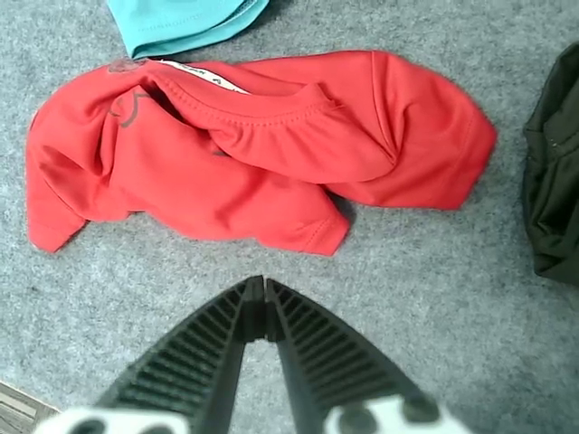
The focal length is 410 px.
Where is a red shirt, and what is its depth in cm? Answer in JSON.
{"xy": [227, 154], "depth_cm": 22.9}
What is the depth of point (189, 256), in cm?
27.6
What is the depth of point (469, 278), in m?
0.25
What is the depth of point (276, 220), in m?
0.24
